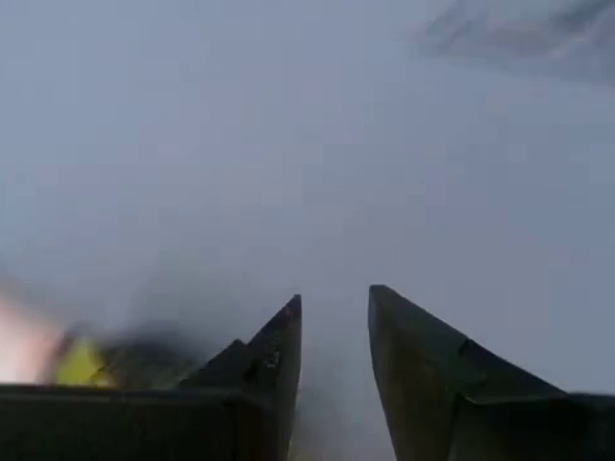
**Question:** What's the range from the camera to the point at <570, 389> (cm)? A rough figure will do. Number only.
**Answer:** 18

**Question:** does the point at <14, 402> sit further than 2 cm away from the lens
**Answer:** yes

**Question:** Determine the distance from the point at <272, 140> to the point at <516, 231>. Use cm. A rough figure will do. Number only.
**Answer:** 11

**Question:** Given 30 cm, is the point at <524, 163> nearer the camera than that?
**Answer:** yes

